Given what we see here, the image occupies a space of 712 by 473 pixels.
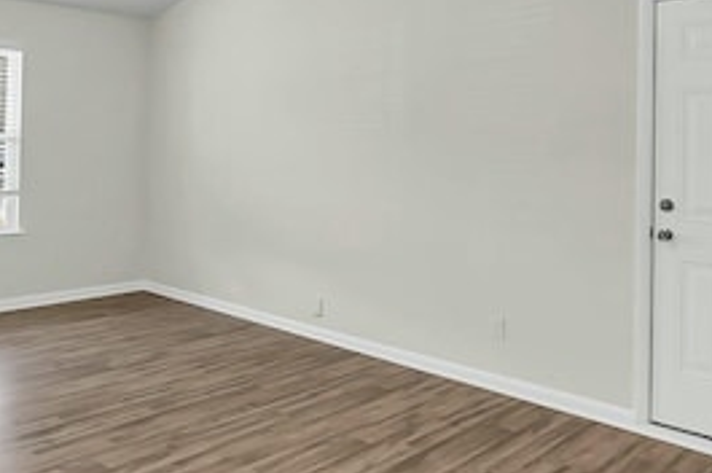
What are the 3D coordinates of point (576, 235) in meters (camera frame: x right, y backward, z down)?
(1.13, -4.02, -0.03)

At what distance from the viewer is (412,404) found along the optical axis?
164 inches

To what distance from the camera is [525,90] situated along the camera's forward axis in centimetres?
413

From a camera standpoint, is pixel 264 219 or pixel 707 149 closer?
pixel 707 149

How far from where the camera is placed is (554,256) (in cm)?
412

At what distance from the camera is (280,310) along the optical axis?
5.66 meters

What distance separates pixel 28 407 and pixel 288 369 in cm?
148

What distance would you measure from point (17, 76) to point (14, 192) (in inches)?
36.6

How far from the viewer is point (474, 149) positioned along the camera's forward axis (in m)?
4.39

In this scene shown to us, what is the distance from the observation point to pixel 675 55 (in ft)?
11.9

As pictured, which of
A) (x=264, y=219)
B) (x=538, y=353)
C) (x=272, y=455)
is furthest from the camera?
(x=264, y=219)

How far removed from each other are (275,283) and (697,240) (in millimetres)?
3001

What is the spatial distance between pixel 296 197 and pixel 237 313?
1.13 meters

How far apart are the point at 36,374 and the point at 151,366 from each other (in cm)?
66

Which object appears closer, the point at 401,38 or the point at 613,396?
the point at 613,396

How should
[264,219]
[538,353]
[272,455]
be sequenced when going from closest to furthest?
[272,455] → [538,353] → [264,219]

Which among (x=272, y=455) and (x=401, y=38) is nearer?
(x=272, y=455)

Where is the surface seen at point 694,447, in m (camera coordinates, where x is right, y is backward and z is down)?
(1.53, -3.70, 0.94)

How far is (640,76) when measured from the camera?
3690 mm

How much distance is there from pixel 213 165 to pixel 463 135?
2.45 metres

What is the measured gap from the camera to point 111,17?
20.8 feet

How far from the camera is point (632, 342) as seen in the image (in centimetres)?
387

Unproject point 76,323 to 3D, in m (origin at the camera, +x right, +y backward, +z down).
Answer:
(-2.08, -5.63, 0.62)
